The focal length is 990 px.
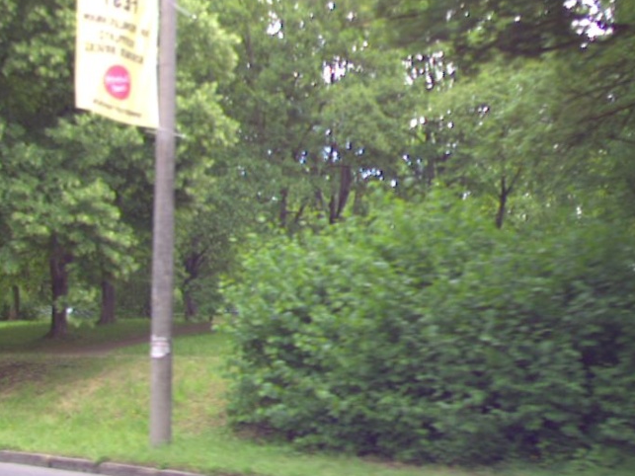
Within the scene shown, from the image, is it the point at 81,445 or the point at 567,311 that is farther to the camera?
the point at 81,445

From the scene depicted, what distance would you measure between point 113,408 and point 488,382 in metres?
8.13

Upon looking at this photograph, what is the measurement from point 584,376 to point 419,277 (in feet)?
6.83

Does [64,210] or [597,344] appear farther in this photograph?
[64,210]

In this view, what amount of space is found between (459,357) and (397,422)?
150 cm

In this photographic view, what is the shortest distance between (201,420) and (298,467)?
5.04 meters

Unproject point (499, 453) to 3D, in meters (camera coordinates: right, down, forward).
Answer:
(2.04, 2.35, 10.86)

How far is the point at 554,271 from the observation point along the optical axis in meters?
11.9

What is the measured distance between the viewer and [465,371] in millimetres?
10391

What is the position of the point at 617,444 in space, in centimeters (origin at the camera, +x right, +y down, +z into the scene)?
(324, 216, 1048)

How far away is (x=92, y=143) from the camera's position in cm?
1931

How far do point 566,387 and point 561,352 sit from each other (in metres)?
0.38

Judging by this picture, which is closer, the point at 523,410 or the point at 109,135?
the point at 523,410

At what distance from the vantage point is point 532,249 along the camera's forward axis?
1340 cm

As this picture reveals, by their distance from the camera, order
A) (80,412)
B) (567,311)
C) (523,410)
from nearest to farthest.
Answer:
(523,410) → (567,311) → (80,412)

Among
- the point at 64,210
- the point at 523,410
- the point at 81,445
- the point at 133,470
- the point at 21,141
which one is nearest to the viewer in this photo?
the point at 523,410

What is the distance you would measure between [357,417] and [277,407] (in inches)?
38.8

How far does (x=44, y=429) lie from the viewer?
15.8 m

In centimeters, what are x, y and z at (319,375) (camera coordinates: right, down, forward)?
(3, 175, 1279)

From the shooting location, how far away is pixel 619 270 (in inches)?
464

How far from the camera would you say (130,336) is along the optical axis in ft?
116

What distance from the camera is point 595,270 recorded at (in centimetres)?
1150

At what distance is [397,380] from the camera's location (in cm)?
1198
